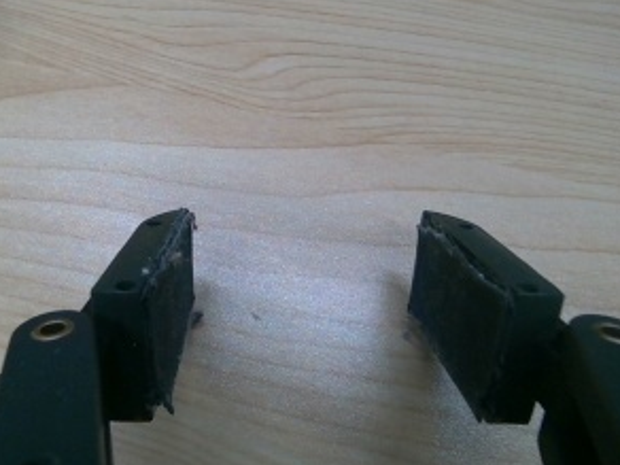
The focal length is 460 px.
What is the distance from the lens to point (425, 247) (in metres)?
0.088

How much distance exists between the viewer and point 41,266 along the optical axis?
10.6cm

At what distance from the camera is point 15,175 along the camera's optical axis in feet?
0.386

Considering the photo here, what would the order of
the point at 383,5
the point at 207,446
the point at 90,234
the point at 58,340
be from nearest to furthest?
the point at 58,340, the point at 207,446, the point at 90,234, the point at 383,5

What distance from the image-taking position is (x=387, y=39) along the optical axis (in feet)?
0.514

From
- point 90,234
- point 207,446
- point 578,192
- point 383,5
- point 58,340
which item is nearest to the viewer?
point 58,340

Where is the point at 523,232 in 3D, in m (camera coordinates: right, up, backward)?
(0.054, 0.000, -0.124)

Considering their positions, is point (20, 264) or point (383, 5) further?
point (383, 5)

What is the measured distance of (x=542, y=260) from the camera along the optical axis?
0.393ft

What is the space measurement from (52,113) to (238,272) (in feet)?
0.250

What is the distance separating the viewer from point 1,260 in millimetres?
106

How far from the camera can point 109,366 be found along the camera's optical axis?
0.066 m

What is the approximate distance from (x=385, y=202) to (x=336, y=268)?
24mm

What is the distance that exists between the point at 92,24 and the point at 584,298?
0.167 metres

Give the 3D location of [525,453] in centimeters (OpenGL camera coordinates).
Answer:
(4.3, -4.5, -9.7)

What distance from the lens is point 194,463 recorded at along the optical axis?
89 millimetres

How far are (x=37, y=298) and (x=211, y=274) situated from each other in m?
0.041

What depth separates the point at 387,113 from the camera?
0.458 ft

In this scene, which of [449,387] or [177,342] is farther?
[449,387]

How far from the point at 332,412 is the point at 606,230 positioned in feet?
0.283

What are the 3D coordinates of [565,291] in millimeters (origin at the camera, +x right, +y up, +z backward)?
(61, -14, -116)

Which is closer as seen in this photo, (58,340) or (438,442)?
(58,340)

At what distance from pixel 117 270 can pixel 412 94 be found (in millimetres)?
108
